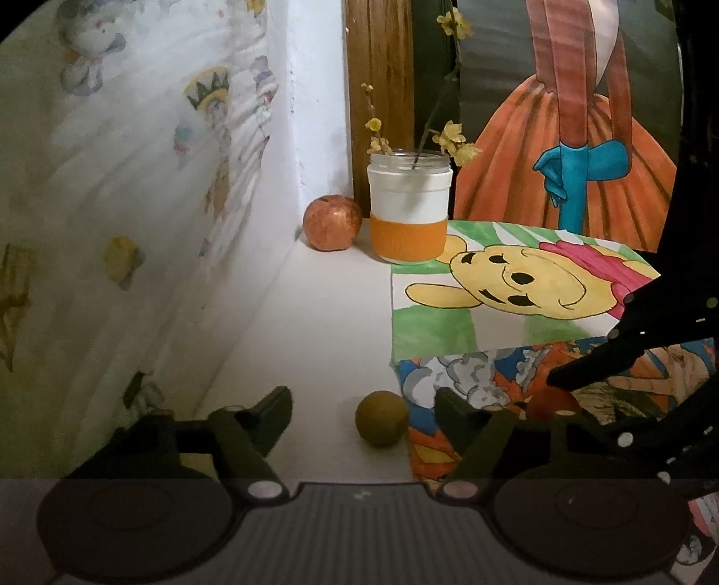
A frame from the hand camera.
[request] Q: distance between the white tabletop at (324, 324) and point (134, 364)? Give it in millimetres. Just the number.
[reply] 157
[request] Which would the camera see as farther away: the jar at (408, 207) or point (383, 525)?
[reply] jar at (408, 207)
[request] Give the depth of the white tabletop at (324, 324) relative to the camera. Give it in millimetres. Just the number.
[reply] 244
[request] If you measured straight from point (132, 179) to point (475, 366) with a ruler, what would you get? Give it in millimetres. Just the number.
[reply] 199
